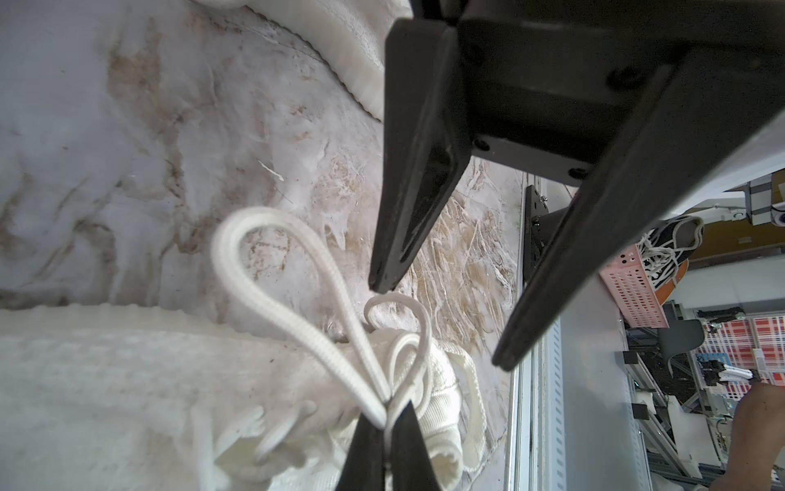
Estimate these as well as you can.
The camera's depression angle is 44°.
